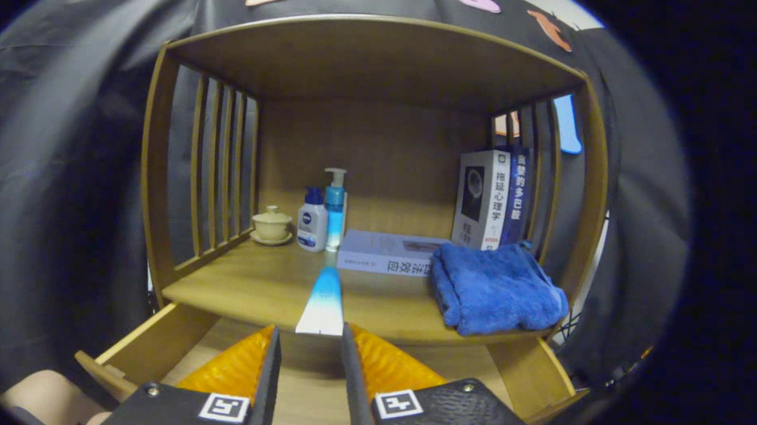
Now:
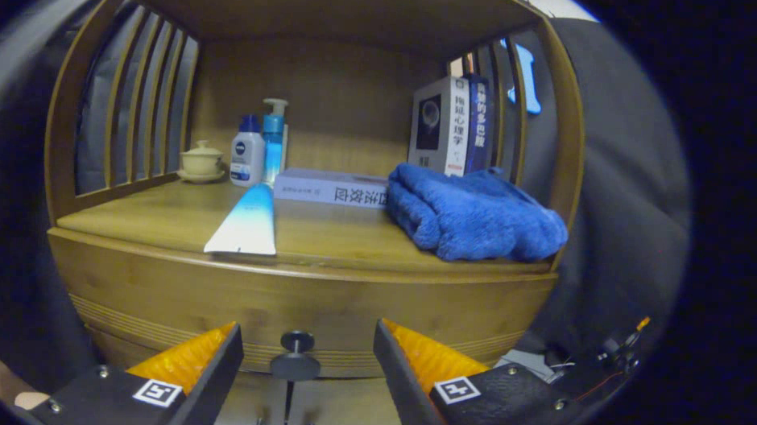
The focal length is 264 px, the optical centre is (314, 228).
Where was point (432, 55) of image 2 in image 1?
[479, 111]
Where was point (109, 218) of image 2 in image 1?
[209, 293]
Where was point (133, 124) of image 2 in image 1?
[211, 198]
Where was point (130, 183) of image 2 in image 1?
[213, 250]
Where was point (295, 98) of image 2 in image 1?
[353, 163]
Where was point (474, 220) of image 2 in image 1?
[486, 310]
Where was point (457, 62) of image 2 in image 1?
[502, 119]
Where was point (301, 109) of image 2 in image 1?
[358, 174]
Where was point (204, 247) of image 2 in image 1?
[295, 329]
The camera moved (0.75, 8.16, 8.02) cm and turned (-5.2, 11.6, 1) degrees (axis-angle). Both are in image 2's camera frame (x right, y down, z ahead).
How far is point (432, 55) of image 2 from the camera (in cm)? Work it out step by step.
In image 1: (479, 111)
Lens distortion: too large to triangulate
Estimated depth ~ 40.0 cm
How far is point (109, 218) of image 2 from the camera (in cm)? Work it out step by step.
In image 1: (209, 293)
Lens distortion: too large to triangulate
Estimated depth ~ 21.7 cm
